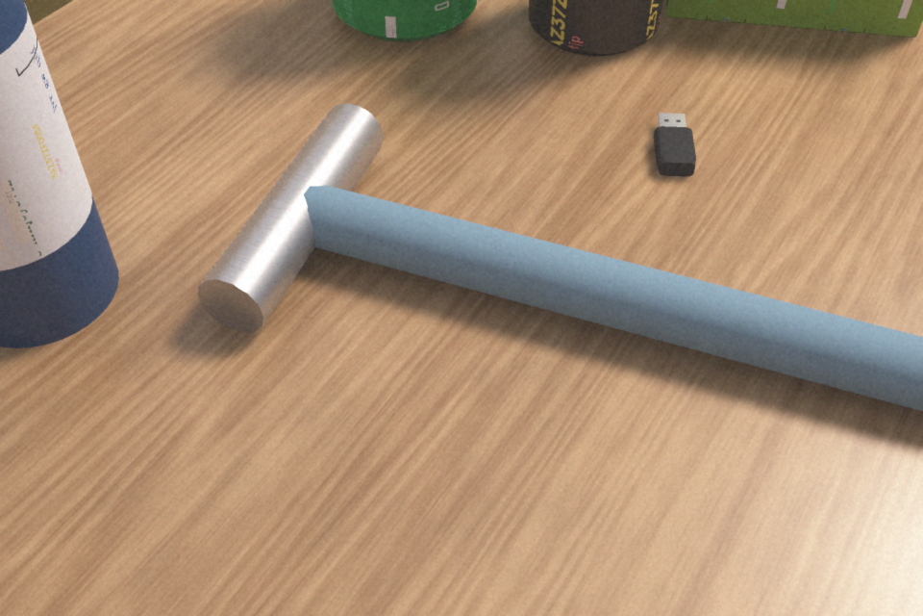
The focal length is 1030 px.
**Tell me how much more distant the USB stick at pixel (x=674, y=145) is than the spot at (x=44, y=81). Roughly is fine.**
Approx. 115 mm

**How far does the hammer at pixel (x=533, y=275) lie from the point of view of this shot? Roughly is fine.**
Approx. 373 mm

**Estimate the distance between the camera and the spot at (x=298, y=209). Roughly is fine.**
Approx. 392 mm

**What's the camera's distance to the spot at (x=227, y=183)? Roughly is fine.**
Approx. 439 mm

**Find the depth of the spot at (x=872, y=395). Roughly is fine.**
Approx. 352 mm

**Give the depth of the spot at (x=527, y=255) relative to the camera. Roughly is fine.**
Approx. 375 mm

